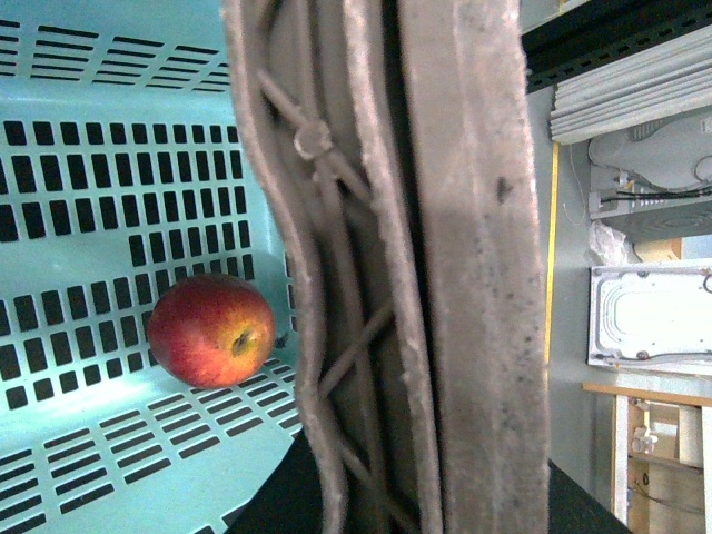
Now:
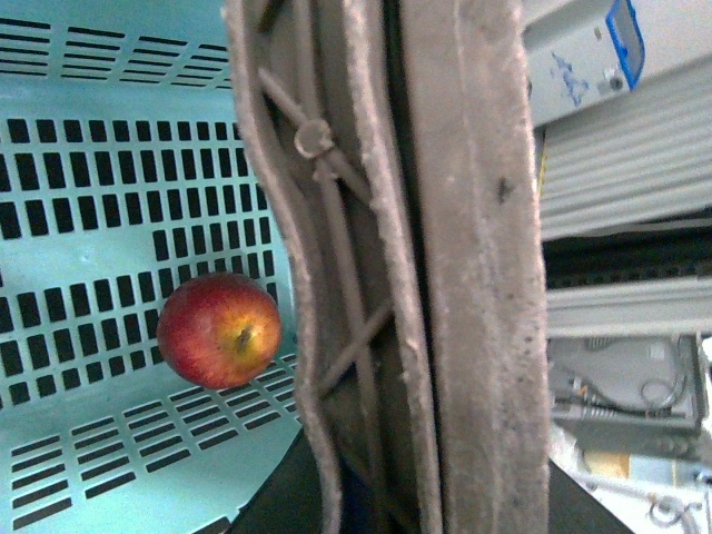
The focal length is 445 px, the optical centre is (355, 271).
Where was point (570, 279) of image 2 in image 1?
[603, 51]
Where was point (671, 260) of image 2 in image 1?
out of view
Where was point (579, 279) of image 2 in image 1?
[614, 48]
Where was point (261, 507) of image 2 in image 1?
on the gripper
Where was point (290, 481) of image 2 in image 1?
on the gripper
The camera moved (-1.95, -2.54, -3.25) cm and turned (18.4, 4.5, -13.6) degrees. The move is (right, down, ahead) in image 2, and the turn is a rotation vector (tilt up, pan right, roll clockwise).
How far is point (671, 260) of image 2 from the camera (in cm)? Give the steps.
In image 1: out of view, so can't triangulate
Depth by eye: about 63.0 cm
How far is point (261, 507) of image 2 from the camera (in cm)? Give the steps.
In image 1: it moves with the camera, so can't triangulate
Depth by eye: about 5.7 cm
